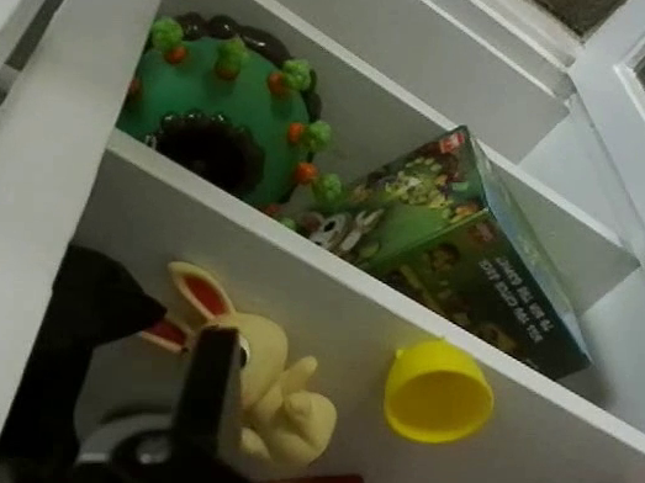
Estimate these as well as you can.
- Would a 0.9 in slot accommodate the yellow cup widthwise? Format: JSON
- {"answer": false}
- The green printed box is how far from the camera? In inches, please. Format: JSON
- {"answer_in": 27}
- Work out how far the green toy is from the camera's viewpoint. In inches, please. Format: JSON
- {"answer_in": 26}
